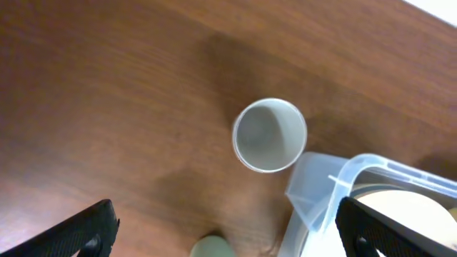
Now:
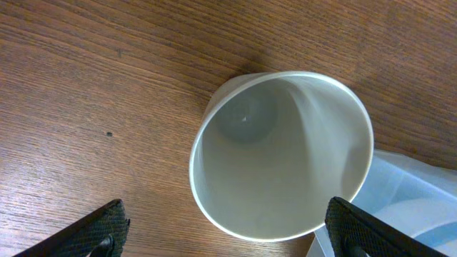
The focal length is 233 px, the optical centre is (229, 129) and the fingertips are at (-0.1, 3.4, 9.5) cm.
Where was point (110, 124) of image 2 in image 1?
[179, 130]
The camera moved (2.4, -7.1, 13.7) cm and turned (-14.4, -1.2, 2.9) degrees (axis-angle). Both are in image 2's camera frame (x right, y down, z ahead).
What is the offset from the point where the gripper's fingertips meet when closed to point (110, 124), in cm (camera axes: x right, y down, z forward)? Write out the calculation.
In image 1: (179, 130)
Lens distortion: small
Corrected for the turn = (179, 130) rotated by (14.4, 1.2, -2.9) degrees = (181, 73)
Disparity in x = 181 - 110 = 71 px
Pixels from centre = 181 - 229 = -48 px
Depth = (focal length × move right - pixels from centre × move ahead) / disparity = (233 × 2.4 - (-48) × 13.7) / 71 = (559.2 - (-657.6)) / 71 = 1216.8 / 71 = 17.1 cm
Right of the camera = (x - centre x) × depth / focal length = (110 - 229) × 17.1 / 233 = -8.7 cm
Down from the camera = (y - centre y) × depth / focal length = (124 - 129) × 17.1 / 233 = -0.4 cm
From the fingertips = (right, down, depth) - fingertips = (-8.7, -0.4, 17.1) - (-0.1, 3.4, 9.5) = (-8.6, -3.8, 7.6) cm
If I closed now, would that point be between the fingertips? no
